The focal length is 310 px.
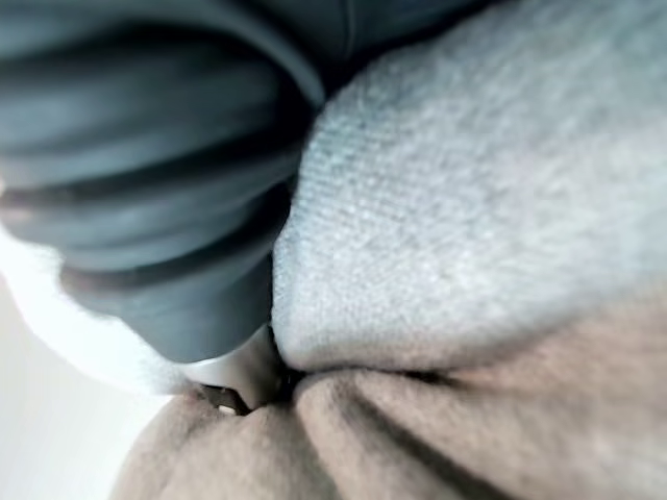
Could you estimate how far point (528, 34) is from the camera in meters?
0.032

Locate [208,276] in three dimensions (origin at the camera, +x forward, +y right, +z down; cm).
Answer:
(4.9, -1.8, 0.2)

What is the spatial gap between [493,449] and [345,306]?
29mm

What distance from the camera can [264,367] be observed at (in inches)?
2.71

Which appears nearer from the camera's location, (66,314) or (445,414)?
(445,414)

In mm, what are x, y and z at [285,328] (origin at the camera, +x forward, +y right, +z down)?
(68, -9, 14)

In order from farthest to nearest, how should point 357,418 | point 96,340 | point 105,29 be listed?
point 96,340 → point 357,418 → point 105,29

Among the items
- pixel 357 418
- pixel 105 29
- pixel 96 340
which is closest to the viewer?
pixel 105 29

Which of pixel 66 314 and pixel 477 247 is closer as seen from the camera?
pixel 477 247

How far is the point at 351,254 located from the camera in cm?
5.1

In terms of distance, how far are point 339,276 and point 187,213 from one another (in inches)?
1.02

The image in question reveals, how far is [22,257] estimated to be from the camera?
60mm

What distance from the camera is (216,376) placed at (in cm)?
6.6

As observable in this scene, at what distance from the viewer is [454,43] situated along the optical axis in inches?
1.44

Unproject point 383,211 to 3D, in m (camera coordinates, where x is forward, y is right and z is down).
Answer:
(0.046, 0.008, -0.008)

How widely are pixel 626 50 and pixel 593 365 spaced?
3.1 cm

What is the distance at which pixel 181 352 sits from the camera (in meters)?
0.060

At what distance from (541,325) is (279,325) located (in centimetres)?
4.7

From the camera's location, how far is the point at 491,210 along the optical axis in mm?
38

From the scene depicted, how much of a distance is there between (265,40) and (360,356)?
52 mm

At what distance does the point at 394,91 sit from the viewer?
0.042 meters

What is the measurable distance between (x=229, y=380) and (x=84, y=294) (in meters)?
0.032

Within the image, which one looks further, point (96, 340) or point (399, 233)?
point (96, 340)
